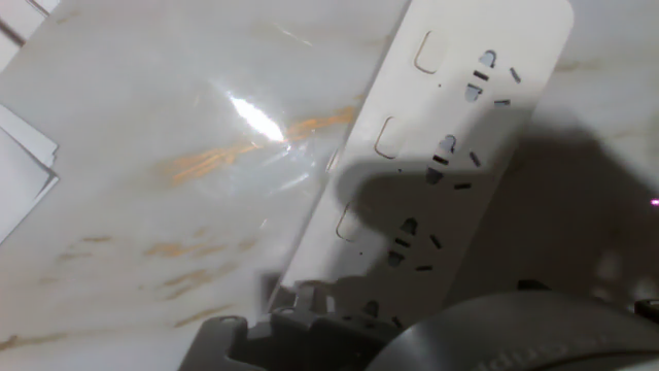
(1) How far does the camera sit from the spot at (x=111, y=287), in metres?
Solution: 0.233 metres
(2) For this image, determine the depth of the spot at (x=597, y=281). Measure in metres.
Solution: 0.252 metres
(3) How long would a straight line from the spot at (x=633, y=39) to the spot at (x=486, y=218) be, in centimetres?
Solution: 12.3 centimetres
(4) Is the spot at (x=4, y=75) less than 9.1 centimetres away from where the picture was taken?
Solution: Nope
